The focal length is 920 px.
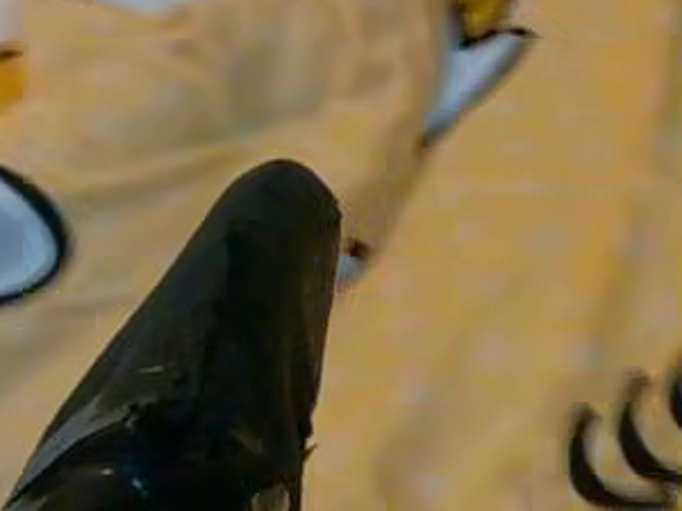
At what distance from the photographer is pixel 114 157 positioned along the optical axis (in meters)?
0.325

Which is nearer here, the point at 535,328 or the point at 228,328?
the point at 228,328

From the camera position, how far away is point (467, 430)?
9.15 inches

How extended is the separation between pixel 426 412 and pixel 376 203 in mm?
84

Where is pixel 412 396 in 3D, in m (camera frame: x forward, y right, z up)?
(0.244, 0.019, -0.036)

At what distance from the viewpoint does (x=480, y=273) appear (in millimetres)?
264

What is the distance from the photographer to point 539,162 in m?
0.287

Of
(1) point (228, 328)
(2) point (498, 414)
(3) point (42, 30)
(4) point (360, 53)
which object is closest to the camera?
(1) point (228, 328)

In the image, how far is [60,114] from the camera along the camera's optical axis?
0.336 m

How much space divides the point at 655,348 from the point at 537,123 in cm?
10.0

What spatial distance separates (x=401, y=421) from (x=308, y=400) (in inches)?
6.08

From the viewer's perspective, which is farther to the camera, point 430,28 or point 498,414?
point 430,28

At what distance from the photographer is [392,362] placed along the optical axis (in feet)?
0.831

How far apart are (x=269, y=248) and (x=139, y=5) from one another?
36.4 cm

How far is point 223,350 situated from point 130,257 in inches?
9.56

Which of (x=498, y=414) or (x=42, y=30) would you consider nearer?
(x=498, y=414)

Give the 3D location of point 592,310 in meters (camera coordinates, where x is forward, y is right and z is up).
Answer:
(0.242, 0.066, -0.015)

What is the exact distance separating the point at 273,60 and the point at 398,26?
0.051 m

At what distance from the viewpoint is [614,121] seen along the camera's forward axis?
287 millimetres

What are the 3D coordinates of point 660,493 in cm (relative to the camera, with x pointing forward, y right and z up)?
(20.5, 7.1, -5.3)

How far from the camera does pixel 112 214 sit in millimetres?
313

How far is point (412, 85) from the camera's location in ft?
1.120

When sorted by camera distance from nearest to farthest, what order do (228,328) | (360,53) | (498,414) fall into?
(228,328) < (498,414) < (360,53)
